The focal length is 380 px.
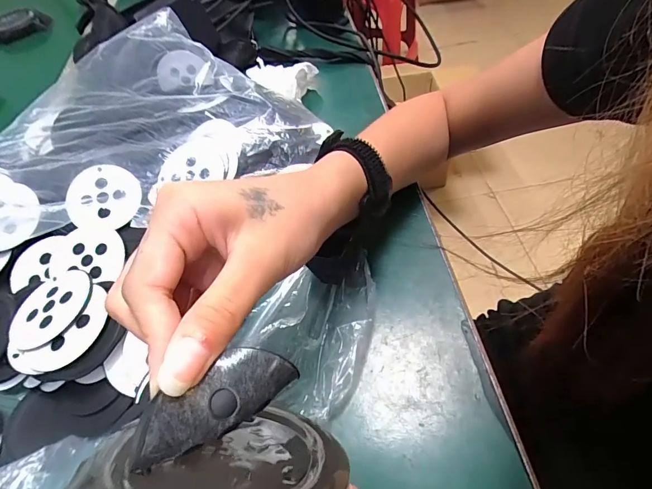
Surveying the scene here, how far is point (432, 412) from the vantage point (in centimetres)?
24.4

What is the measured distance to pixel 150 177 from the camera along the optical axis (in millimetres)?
322

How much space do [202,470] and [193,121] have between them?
30.5 cm

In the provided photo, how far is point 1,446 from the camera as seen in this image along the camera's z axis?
0.249 metres

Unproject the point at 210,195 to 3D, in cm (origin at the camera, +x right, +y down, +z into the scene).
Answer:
(-4.9, -2.1, 16.0)

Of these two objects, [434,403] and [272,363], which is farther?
[434,403]

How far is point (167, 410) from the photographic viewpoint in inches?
4.88

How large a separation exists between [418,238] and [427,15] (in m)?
1.930

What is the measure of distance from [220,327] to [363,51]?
0.466m

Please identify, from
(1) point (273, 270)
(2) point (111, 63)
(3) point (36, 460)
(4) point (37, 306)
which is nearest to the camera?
(1) point (273, 270)

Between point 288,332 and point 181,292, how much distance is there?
105mm

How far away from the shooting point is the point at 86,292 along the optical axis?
272 mm

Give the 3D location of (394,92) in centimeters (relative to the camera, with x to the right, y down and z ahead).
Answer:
(24.7, -54.9, 136.6)

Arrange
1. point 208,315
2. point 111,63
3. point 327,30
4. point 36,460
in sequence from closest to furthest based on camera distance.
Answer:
point 208,315, point 36,460, point 111,63, point 327,30

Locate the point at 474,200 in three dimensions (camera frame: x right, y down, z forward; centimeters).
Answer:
(50.2, -15.0, 127.8)

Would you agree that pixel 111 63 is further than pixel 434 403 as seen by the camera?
Yes

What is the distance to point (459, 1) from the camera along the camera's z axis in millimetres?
1840

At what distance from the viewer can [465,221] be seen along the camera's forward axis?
1296mm

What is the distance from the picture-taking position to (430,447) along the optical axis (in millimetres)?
236

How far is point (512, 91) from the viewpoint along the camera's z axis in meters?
0.273

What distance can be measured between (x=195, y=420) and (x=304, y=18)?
21.63 inches

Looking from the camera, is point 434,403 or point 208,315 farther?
point 434,403

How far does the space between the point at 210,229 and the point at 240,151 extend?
201 mm
